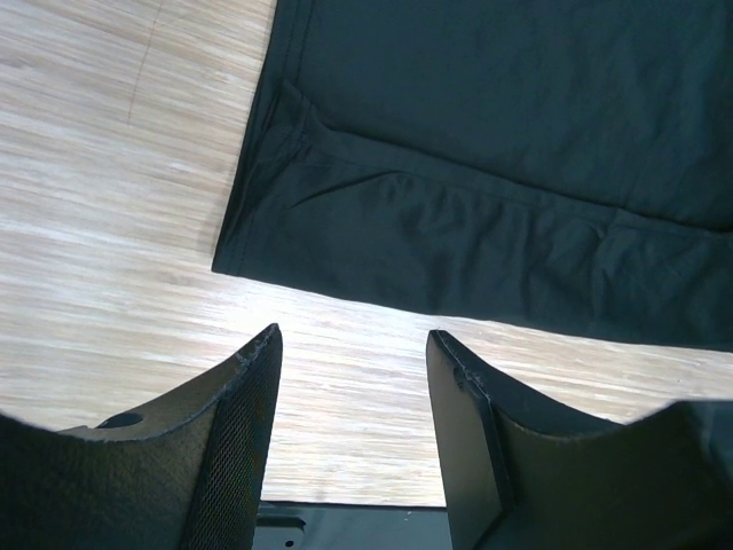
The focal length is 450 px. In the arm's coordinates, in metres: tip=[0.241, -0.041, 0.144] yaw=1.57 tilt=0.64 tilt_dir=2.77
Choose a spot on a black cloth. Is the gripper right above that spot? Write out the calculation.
Black cloth: pixel (510, 160)
Where the gripper would land: (302, 248)
Offset right in the picture: about 0.137 m
Offset up in the picture: about 0.051 m
Picture right, in the arm's axes = (cos(yaw), sin(yaw)) = (cos(1.57), sin(1.57)) = (0.001, 1.000)
Picture up, in the arm's axes = (-sin(yaw), cos(yaw)) = (-1.000, 0.001)
Move = offset right * picture right + offset up * picture up = 0.137 * (0.001, 1.000) + 0.051 * (-1.000, 0.001) = (-0.051, 0.137) m
Target = tip + move = (0.241, -0.041) + (-0.051, 0.137) = (0.190, 0.096) m
Distance to move = sqrt((-0.051)^2 + 0.137^2) = 0.146 m
Lined up (within 0.02 m)? 0.146 >= 0.02, so no
